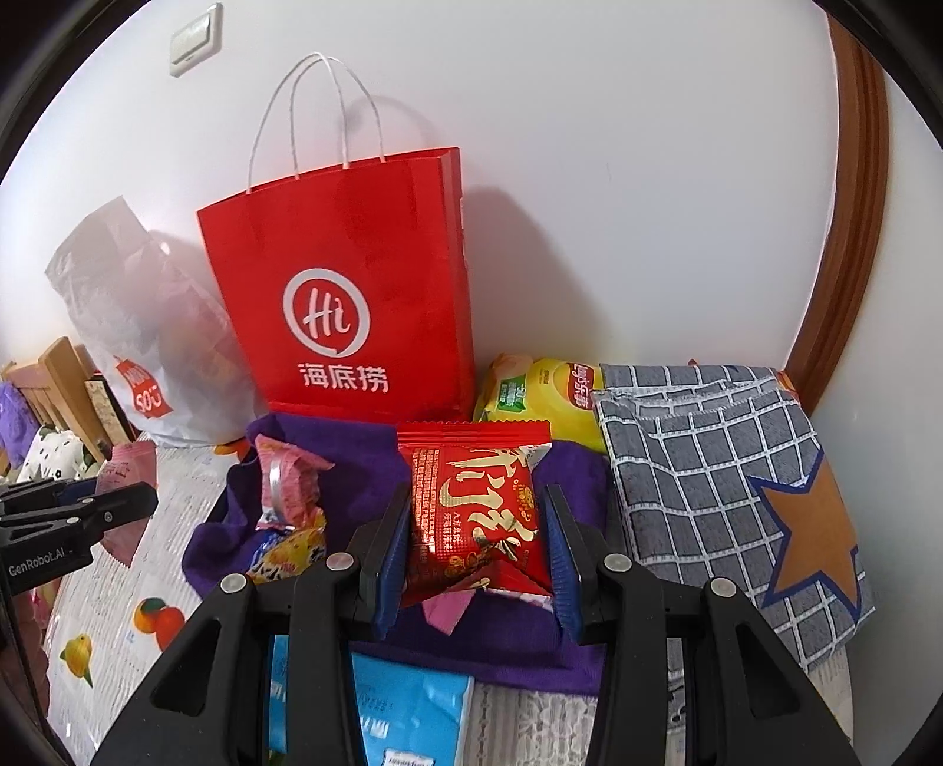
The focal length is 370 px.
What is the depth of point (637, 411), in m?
0.33
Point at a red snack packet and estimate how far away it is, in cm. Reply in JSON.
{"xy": [476, 533], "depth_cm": 9.2}
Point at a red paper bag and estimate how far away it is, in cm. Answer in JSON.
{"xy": [339, 267], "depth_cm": 24.8}
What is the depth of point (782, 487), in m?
0.26
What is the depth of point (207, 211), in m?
0.21
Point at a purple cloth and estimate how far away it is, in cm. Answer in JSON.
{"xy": [508, 642], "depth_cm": 21.9}
